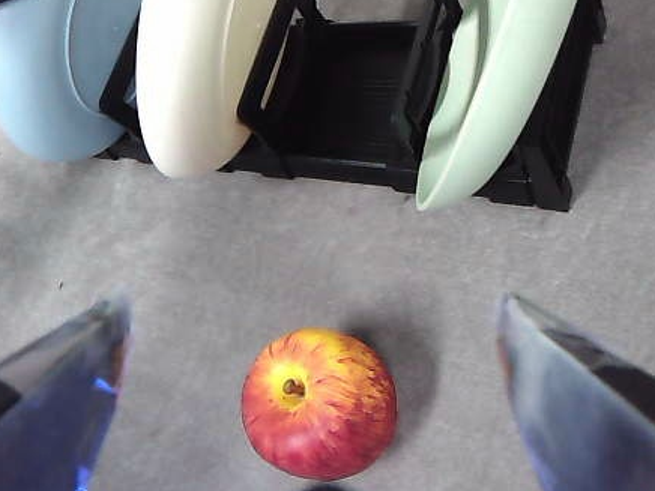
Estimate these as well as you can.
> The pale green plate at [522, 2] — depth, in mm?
That's 226 millimetres.
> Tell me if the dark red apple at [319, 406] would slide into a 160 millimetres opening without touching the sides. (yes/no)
Yes.
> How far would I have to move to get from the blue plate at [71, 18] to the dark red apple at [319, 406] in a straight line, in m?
Around 0.277 metres, point to point.
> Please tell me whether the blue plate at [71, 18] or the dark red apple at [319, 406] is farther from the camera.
The blue plate is farther.
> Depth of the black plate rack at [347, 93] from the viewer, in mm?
Looks like 459 millimetres.
